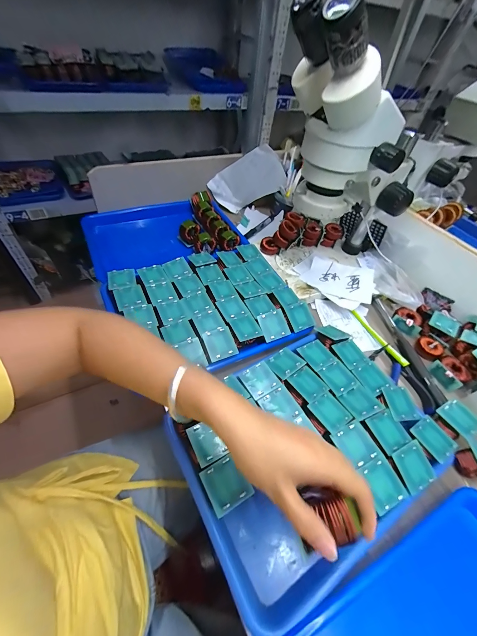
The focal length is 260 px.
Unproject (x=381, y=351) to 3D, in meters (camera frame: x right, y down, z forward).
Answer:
(0.260, 0.061, 0.479)

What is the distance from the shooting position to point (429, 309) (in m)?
0.53

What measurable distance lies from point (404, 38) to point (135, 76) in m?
0.86

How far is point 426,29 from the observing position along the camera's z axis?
4.568 ft

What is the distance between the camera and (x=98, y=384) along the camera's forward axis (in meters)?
1.10

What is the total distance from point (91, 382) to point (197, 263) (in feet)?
2.85

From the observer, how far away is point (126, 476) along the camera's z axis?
16.18 inches

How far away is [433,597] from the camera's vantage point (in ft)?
1.08

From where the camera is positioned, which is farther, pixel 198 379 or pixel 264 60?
pixel 264 60

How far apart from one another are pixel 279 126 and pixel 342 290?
47.40 inches

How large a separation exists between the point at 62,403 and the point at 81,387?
3.72 inches

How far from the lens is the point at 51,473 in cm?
34.4

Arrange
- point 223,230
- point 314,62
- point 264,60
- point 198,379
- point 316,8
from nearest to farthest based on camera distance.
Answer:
1. point 198,379
2. point 316,8
3. point 314,62
4. point 223,230
5. point 264,60

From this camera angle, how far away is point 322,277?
0.56 m

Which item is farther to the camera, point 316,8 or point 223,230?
point 223,230

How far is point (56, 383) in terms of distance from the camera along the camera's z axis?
1.06m

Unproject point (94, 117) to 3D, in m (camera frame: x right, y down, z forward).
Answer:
(-0.563, -0.788, 1.035)

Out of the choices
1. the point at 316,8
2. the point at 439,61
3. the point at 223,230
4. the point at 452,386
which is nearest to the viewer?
the point at 316,8

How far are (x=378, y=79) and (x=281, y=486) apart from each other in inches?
16.77

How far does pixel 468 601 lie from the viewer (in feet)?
1.03

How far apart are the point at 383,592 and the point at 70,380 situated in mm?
1134

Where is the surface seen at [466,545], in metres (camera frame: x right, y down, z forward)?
(0.288, 0.287, 0.333)

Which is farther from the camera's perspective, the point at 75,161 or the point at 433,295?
the point at 75,161
